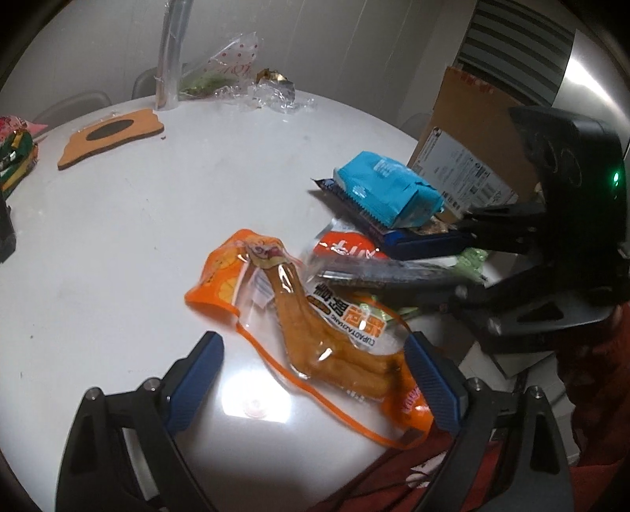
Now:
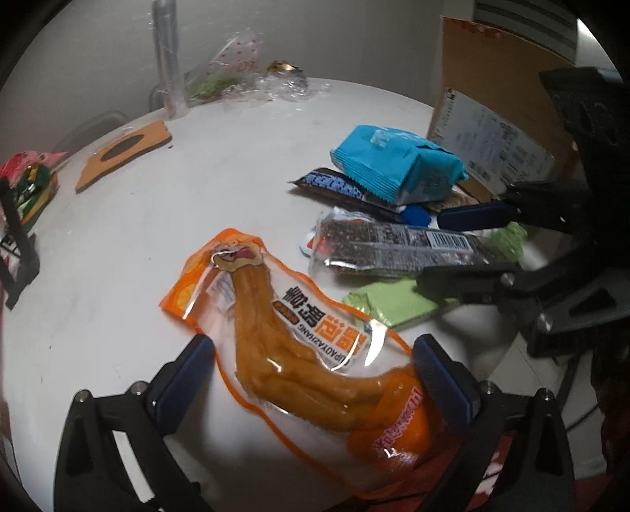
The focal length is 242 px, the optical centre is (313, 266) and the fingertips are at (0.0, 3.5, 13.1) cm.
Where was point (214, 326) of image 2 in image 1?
[249, 318]
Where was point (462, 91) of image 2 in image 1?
[447, 131]
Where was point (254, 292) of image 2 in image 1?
[294, 287]
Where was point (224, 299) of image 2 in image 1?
[260, 293]
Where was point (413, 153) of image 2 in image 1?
[412, 188]
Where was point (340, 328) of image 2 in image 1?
[363, 316]
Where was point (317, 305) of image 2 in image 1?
[340, 298]
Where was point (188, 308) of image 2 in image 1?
[233, 300]
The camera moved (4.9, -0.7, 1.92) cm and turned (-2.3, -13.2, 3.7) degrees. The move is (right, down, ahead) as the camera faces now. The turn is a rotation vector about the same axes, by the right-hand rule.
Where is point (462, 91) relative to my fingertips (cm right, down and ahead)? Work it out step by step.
In image 1: (447, 131)
Lens distortion: too large to triangulate
Estimated depth ≈ 15.2 cm
Right of the camera ≈ 14.4 cm
Down from the camera ≈ -16.8 cm
Offset = (right, down, depth) − fingertips = (14.4, -16.8, 15.2) − (0.0, 3.5, 13.1) = (14.4, -20.3, 2.1) cm
Would the fingertips close on that exact spot? no
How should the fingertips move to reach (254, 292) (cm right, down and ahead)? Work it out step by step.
In image 1: (294, 287)
Lens distortion: small
Corrected for the turn = (294, 287) rotated by (2.3, 13.2, -3.7) degrees = (351, 277)
Parallax in x = 351 − 254 = 97 px
Pixels from centre = 351 − 313 = 38 px
Depth = (focal length × move right − pixels from centre × move ahead) / parallax = (242 × 4.9 − 38 × 1.92) / 97 = (1185.8 − 72.96) / 97 = 1112.84 / 97 = 11.5 cm
Right of the camera = (x − centre x) × depth / focal length = (254 − 313) × 11.5 / 242 = -2.8 cm
Down from the camera = (y − centre y) × depth / focal length = (292 − 266) × 11.5 / 242 = 1.2 cm
Offset = (right, down, depth) − fingertips = (-2.8, 1.2, 11.5) − (0.0, 3.5, 13.1) = (-2.8, -2.3, -1.6) cm
Would the fingertips close on that exact spot? no
